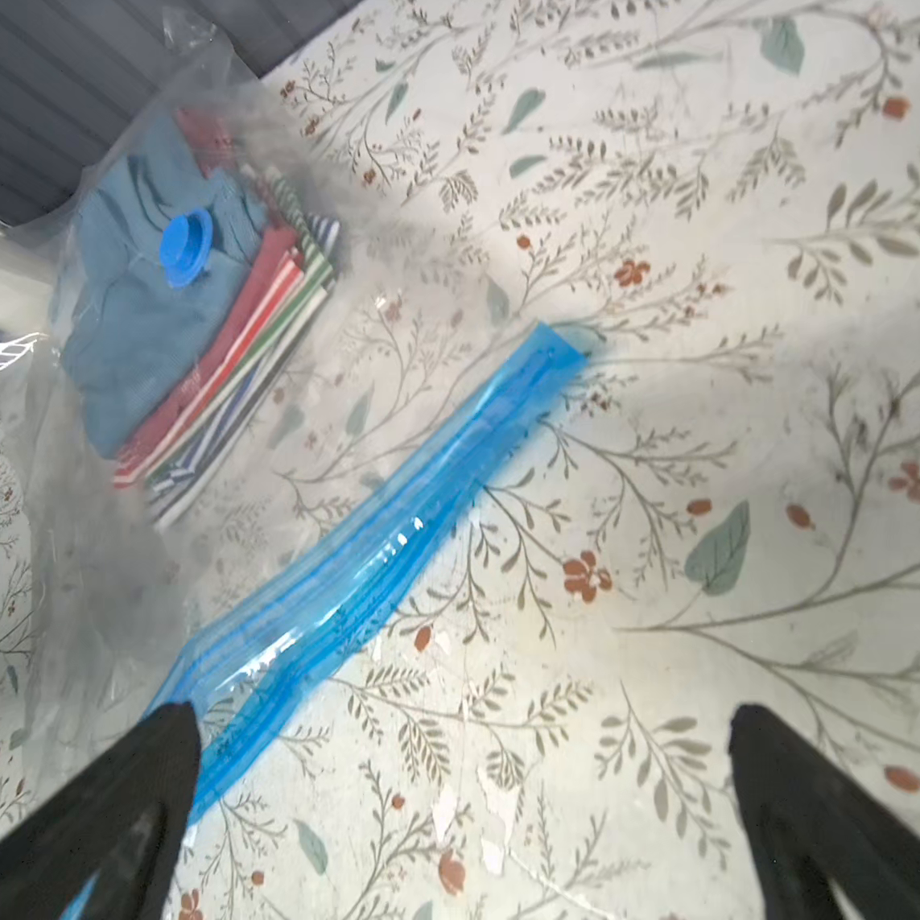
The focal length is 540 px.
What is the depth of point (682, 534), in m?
0.197
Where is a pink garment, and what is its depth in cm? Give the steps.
Pixel: (278, 241)
Edge pixels: (134, 462), (289, 228)
Size in pixels = sqrt((289 - 134)^2 + (462 - 228)^2) = 281 px
True size: about 17.3 cm
Distance = focal length * true size / size in pixels = 540 * 17.3 / 281 = 33.2 cm
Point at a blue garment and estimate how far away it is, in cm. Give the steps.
Pixel: (145, 327)
Edge pixels: (65, 368), (230, 174)
Size in pixels = sqrt((230 - 65)^2 + (368 - 174)^2) = 255 px
True size: about 18.5 cm
Distance = focal length * true size / size in pixels = 540 * 18.5 / 255 = 39.2 cm
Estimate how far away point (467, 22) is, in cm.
36.1
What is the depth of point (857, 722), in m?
0.158
